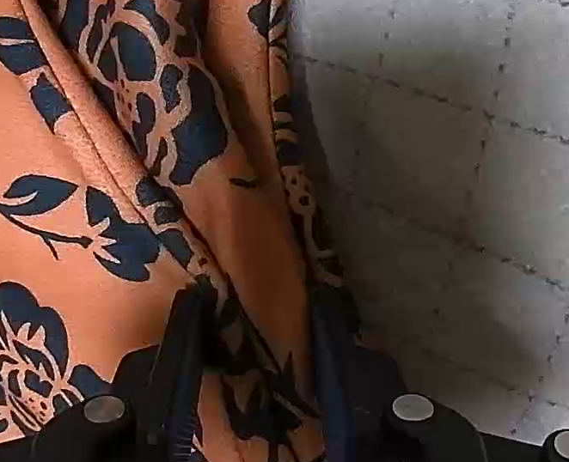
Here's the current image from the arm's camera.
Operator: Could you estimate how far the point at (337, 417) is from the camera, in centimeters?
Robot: 8.4
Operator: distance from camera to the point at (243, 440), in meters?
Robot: 0.110
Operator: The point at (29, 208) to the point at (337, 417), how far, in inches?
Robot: 3.6
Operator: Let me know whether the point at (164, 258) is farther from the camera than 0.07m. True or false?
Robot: true
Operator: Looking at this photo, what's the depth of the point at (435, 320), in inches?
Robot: 5.2
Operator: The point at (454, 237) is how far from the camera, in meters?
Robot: 0.127
